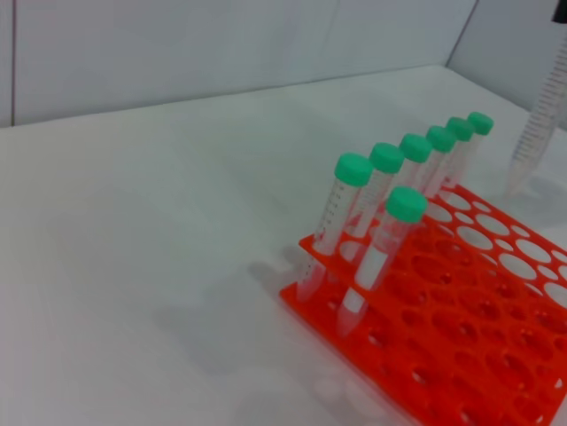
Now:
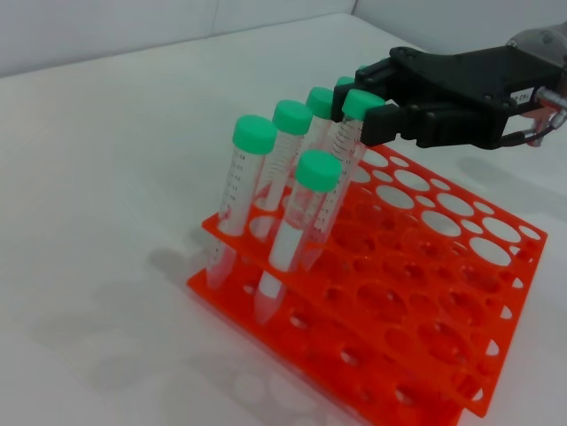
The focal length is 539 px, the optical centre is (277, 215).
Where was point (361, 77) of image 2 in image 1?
[452, 127]
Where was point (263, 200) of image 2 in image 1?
[353, 227]
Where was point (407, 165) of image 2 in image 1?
[488, 210]
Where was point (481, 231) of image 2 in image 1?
[556, 277]
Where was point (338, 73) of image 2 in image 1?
[429, 121]
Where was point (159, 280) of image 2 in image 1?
[256, 288]
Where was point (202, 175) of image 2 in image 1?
[296, 203]
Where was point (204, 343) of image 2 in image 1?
[291, 345]
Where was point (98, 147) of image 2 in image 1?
[211, 172]
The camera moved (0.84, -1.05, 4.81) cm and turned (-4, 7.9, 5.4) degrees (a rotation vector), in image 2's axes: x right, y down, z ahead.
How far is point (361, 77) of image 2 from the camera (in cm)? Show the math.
Same point in image 1: (452, 127)
Lens distortion: small
With the camera's turn undone = (452, 127) rotated by (4, -7.9, -5.4) degrees = (364, 79)
Parallax in x = 364 - 361 = 3 px, too small to triangulate
Depth by eye ≈ 29.9 cm
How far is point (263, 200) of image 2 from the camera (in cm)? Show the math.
Same point in image 1: (353, 227)
Lens distortion: small
With the camera's turn undone = (353, 227) rotated by (4, -7.9, -5.4) degrees = (277, 186)
Parallax in x = 277 - 263 = 14 px
Pixels from centre = 277 - 277 = 0 px
Depth = (focal length * move right - pixels from centre * move ahead) / parallax = (539 * 0.84 - 0 * 4.81) / 14 = (452.76 - 0) / 14 = 452.76 / 14 = 32.3 cm
